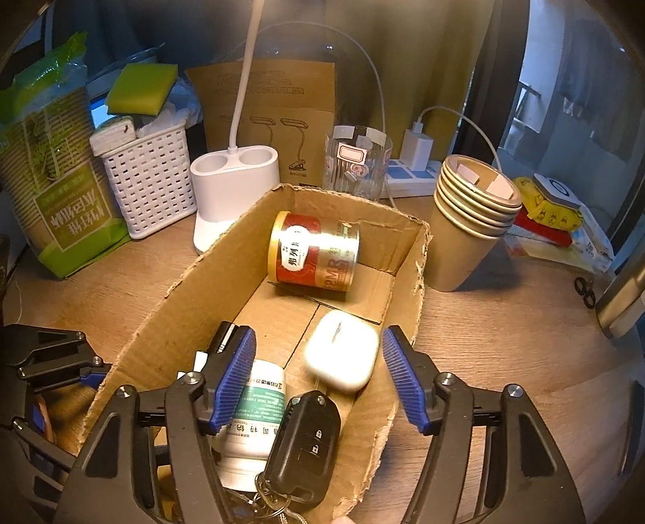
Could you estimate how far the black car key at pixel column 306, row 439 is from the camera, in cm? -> 10cm
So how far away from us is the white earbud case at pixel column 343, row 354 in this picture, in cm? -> 14cm
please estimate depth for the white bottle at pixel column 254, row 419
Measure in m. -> 0.10m
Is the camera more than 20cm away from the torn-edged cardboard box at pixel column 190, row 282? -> no
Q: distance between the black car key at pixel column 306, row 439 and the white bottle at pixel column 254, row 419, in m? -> 0.03m
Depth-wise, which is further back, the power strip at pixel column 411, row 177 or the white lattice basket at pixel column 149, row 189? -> the power strip
